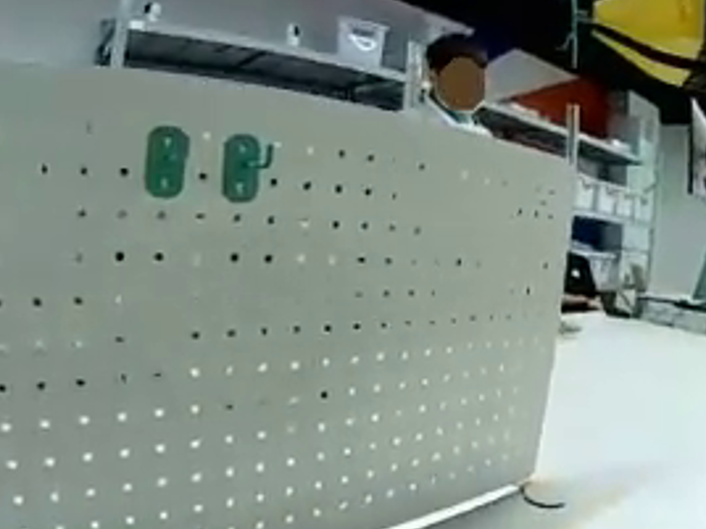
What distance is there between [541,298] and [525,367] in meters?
0.073

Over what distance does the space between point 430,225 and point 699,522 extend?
1.450ft

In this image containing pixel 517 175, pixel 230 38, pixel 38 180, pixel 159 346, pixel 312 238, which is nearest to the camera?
pixel 38 180

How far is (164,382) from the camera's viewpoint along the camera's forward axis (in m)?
0.342

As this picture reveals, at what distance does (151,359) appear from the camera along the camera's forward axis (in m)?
0.336

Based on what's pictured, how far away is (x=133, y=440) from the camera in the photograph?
33.1cm

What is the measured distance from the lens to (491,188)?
0.489 m

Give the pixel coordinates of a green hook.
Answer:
(572,17)

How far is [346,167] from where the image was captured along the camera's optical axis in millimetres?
401

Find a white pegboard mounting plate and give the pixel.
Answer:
(140, 353)

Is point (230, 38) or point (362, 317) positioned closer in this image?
point (362, 317)

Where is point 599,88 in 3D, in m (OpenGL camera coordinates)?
(2.387, 1.768, -4.895)

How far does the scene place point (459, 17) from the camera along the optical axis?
12.449 feet

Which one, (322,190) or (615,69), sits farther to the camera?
(615,69)

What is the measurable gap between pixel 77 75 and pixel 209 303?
16.9 cm

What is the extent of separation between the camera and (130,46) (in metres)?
2.248

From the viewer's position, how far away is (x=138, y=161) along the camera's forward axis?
0.317 m

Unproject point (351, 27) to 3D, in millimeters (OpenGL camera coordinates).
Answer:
(-10, 1225, -2696)

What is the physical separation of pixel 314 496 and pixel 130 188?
10.77 inches
